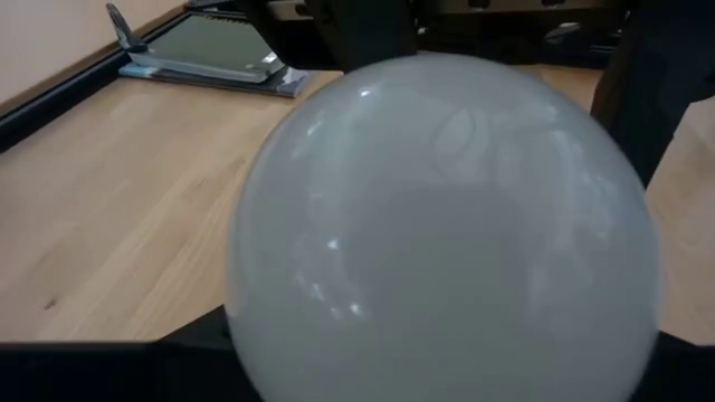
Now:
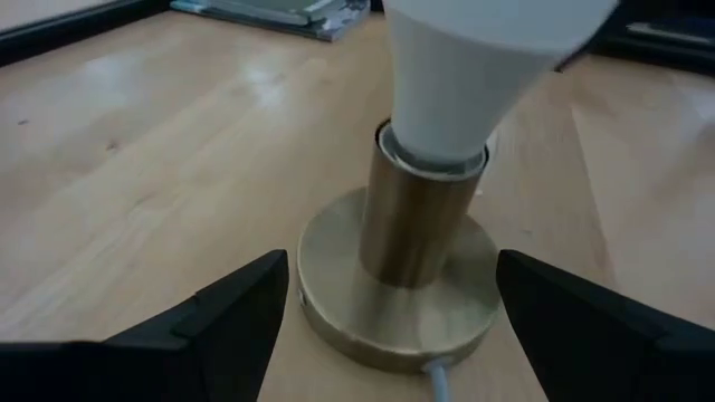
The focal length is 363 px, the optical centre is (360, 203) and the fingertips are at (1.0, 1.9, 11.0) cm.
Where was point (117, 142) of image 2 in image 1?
[59, 296]
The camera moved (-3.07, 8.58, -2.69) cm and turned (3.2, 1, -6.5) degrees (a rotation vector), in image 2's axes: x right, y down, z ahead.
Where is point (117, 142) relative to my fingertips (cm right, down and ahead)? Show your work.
Match in image 1: (59, 296)
Lens distortion: small
Without the rotation = (59, 296) rotated by (-3.2, -1, 6.5) degrees = (34, 283)
Shift in y = 283 - 142 = 141 px
Pixels from centre = 283 - 203 = 80 px
Depth = (focal length * move down - pixels from centre * move ahead) / shift = (363 * 8.58 - 80 * (-2.69)) / 141 = (3114.54 - (-215.2)) / 141 = 3329.74 / 141 = 23.6 cm
Right of the camera: about -16.0 cm
Down from the camera: about -4.0 cm
From the fingertips = (right, down, depth) - fingertips = (-16.0, -4.0, 23.6) - (1.0, 1.9, 11.0) = (-17.0, -5.9, 12.6) cm
Between the fingers? no
